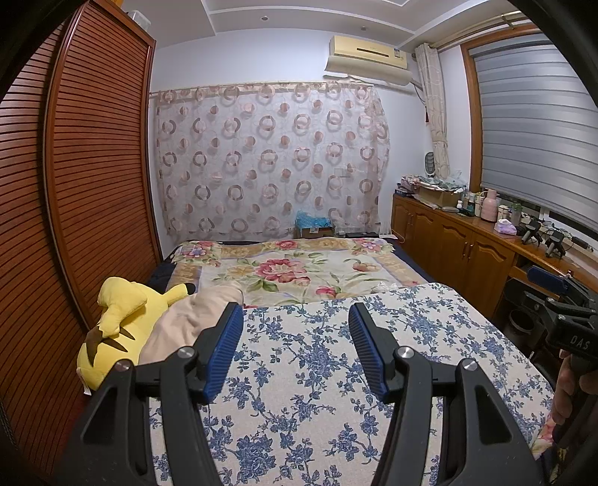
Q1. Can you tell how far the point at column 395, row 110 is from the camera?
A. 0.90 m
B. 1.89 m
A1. B

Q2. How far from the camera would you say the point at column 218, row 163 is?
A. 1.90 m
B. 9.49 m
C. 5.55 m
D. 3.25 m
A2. A

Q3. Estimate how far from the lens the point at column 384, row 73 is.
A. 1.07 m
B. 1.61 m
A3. B

